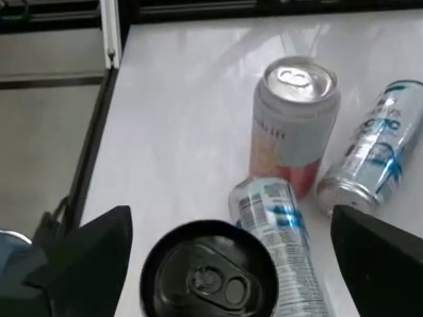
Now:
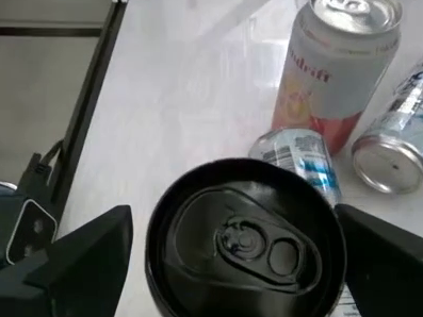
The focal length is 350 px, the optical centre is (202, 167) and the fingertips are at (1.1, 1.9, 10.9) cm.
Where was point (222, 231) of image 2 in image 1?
[192, 274]
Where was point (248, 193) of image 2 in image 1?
[212, 245]
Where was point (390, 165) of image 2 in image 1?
[349, 201]
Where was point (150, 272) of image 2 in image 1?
[142, 304]
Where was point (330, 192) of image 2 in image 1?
[296, 229]
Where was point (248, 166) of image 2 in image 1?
[213, 225]
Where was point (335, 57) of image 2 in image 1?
[286, 121]
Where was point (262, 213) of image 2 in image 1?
[221, 259]
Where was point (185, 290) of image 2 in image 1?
out of view
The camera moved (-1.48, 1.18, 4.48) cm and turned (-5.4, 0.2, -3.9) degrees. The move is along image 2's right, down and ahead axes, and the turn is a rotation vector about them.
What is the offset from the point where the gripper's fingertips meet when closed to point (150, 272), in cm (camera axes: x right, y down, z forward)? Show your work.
Match in image 1: (142, 304)
Lens distortion: small, but the shift is too small to rely on once the turn is undone
Depth by eye ≈ 9.5 cm
Right of the camera = (x - centre x) × depth / focal length = (150 - 202) × 9.5 / 350 = -1.4 cm
Down from the camera = (y - centre y) × depth / focal length = (272 - 167) × 9.5 / 350 = 2.9 cm
From the fingertips = (right, down, depth) - fingertips = (-1.4, 2.9, 9.5) - (1.1, 1.9, 10.9) = (-2.5, 1.0, -1.4) cm
Would the fingertips close on that exact spot? maybe
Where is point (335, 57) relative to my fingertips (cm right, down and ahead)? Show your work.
Match in image 1: (286, 121)
Lens distortion: small
Corrected for the turn = (286, 121) rotated by (5.4, -0.2, 3.9) degrees = (290, 93)
Disparity in x = 290 - 335 = -45 px
Pixels from centre = 290 - 202 = 88 px
Depth = (focal length × move right - pixels from centre × move ahead) / disparity = (350 × (-1.48) - 88 × 4.48) / (-45) = (-518 - 394.24) / (-45) = -912.24 / (-45) = 20.3 cm
Right of the camera = (x - centre x) × depth / focal length = (335 - 202) × 20.3 / 350 = 7.7 cm
Down from the camera = (y - centre y) × depth / focal length = (57 - 167) × 20.3 / 350 = -6.4 cm
From the fingertips = (right, down, depth) - fingertips = (7.7, -6.4, 20.3) - (1.1, 1.9, 10.9) = (6.6, -8.3, 9.4) cm
Would the fingertips close on that exact spot? no
